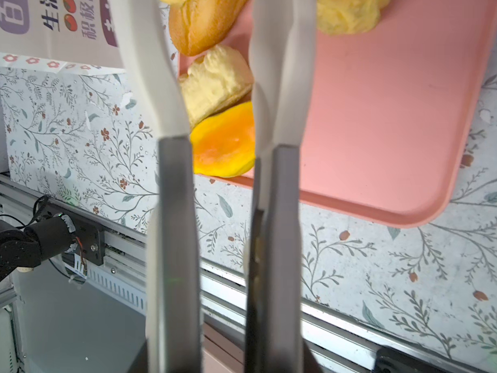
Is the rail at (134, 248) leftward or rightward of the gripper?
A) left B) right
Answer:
A)
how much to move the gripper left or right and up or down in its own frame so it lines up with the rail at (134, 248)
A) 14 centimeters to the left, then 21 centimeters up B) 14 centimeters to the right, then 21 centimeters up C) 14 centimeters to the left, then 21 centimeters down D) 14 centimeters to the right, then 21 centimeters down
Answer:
C)
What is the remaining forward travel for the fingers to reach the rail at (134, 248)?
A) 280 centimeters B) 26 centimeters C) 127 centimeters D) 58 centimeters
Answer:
B)
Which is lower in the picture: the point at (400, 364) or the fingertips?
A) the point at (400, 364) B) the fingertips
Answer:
A)
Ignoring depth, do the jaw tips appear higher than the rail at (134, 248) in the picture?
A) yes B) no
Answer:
B)
